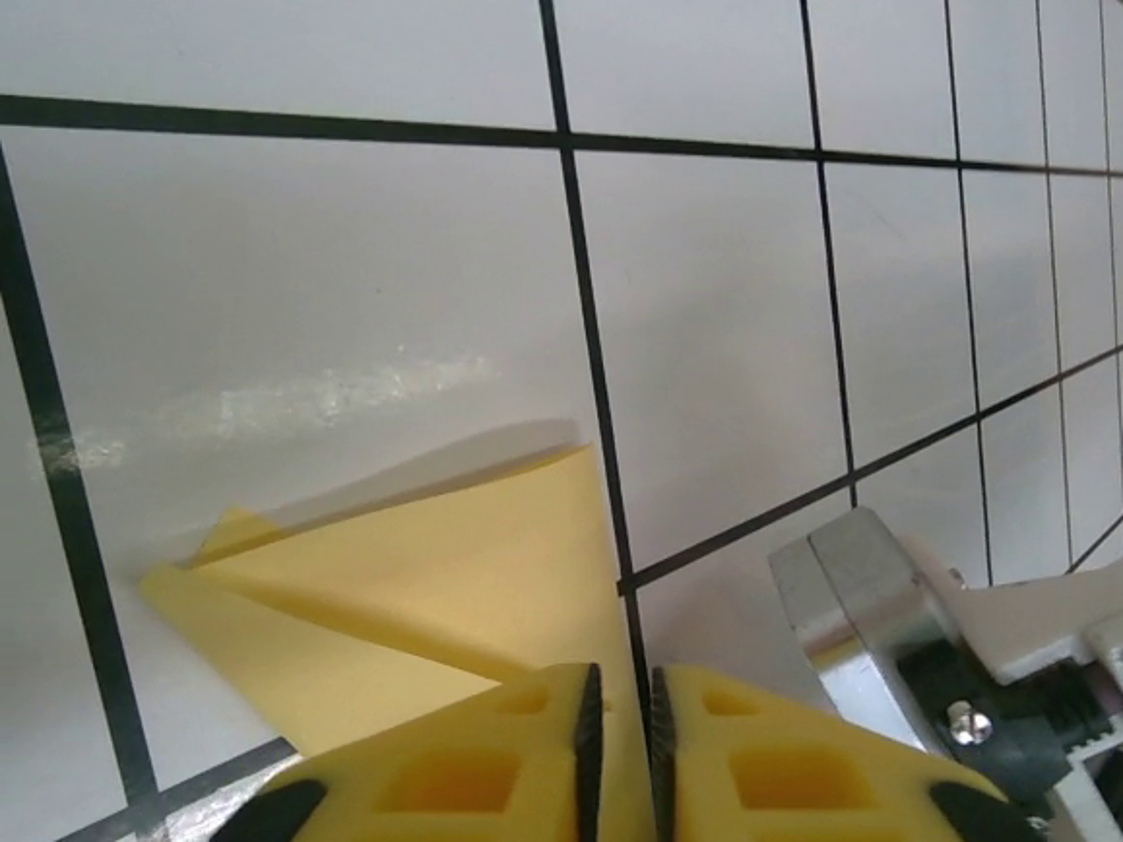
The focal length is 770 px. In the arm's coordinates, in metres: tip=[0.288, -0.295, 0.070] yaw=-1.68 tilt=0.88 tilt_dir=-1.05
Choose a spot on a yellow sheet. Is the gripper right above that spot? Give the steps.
Yellow sheet: pixel (485, 581)
Spot straight below the gripper: (387, 613)
Offset right in the image ~ 0.021 m
Offset up in the image ~ 0.003 m
Image right, in the arm's axes = (cos(yaw), sin(yaw)) = (cos(-1.68), sin(-1.68)) = (-0.109, -0.994)
Image up, in the arm's axes = (-sin(yaw), cos(yaw)) = (0.994, -0.109)
Move = offset right * image right + offset up * image up = 0.021 * (-0.109, -0.994) + 0.003 * (0.994, -0.109) = (0.001, -0.021) m
Goal = tip + move = (0.288, -0.295) + (0.001, -0.021) = (0.289, -0.316) m
Length of the move = sqrt(0.001**2 + (-0.021)**2) = 0.021 m
Lined up (within 0.02 m)? 0.021 >= 0.02, so no
